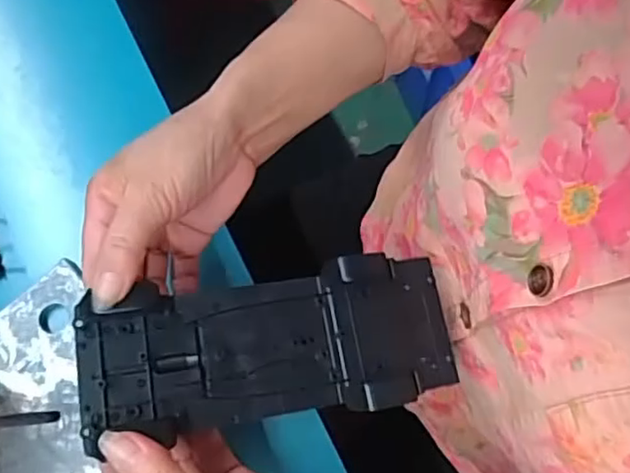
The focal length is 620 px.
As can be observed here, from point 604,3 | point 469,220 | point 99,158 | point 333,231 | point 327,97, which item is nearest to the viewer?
point 604,3

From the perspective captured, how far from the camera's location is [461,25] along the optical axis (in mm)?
388

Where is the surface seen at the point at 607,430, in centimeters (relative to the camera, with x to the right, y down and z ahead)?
(12.6, 8.3, 27.7)

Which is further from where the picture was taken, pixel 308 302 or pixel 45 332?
pixel 45 332

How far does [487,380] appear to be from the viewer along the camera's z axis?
0.373 meters

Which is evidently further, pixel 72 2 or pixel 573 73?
pixel 72 2

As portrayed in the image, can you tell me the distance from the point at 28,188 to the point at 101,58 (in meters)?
0.112

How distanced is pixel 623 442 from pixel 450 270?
0.138 m

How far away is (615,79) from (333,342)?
18.5cm

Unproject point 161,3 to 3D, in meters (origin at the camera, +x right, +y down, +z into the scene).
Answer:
(-0.340, -0.516, 1.348)

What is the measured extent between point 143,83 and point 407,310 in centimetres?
24.6

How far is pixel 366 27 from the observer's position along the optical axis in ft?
1.164

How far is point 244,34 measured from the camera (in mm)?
1469

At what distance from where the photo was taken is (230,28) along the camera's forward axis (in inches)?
57.36

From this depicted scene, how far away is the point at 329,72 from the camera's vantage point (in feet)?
1.197

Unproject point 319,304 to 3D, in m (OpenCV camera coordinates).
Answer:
(0.002, 0.037, 0.342)

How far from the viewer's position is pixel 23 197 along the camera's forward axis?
415mm

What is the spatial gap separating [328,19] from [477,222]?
141mm

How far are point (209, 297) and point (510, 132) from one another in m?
0.172

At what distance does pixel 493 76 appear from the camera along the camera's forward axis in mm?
305

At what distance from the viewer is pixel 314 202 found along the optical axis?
61.9 centimetres

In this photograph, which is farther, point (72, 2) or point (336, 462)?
point (72, 2)

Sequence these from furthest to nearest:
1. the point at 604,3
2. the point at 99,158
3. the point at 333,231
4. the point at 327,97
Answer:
the point at 333,231 > the point at 99,158 > the point at 327,97 > the point at 604,3
